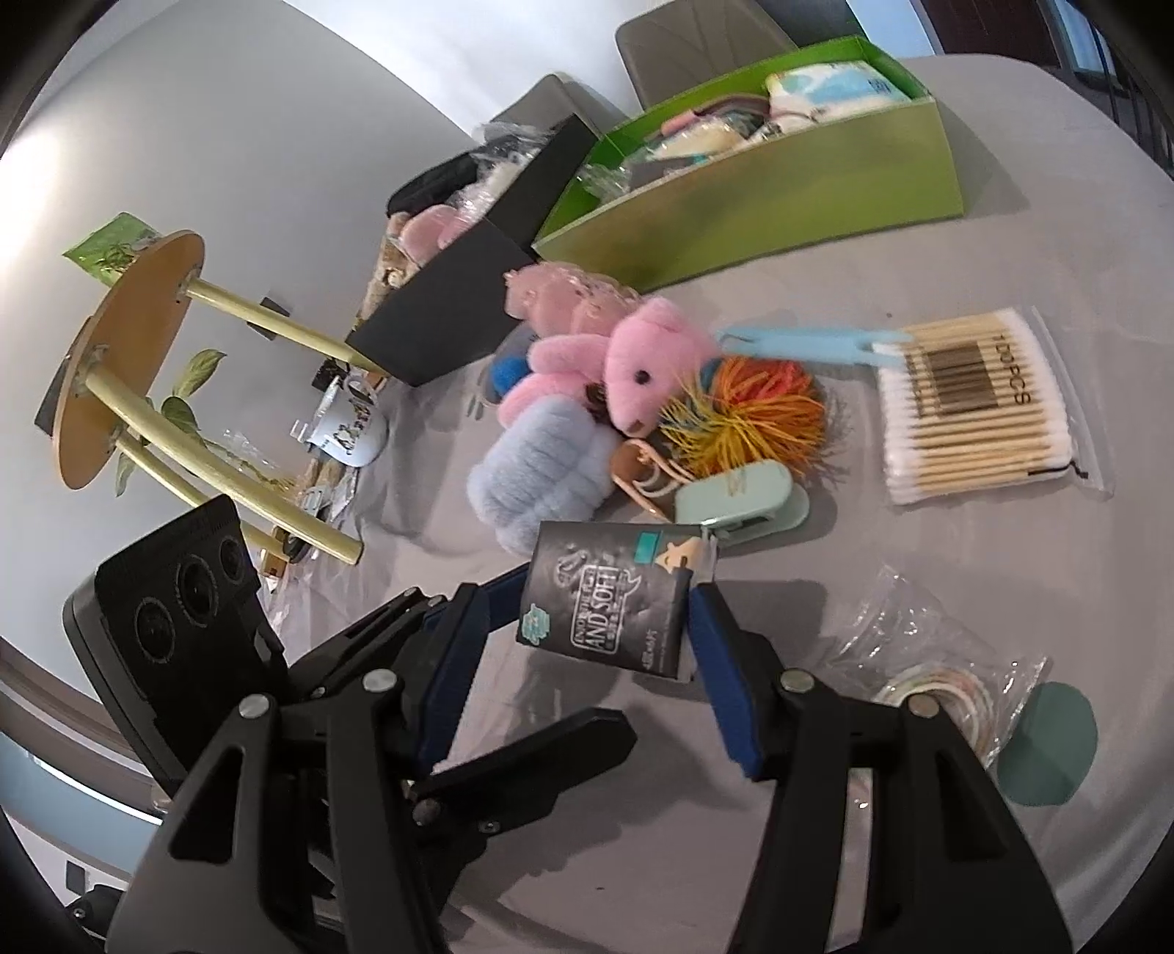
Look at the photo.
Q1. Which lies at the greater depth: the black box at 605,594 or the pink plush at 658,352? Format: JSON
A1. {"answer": "pink plush"}

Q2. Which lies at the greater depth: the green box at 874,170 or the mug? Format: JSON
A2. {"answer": "mug"}

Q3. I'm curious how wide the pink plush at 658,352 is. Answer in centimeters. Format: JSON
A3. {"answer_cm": 5.2}

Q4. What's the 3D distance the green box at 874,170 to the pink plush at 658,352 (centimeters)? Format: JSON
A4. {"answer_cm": 15.4}

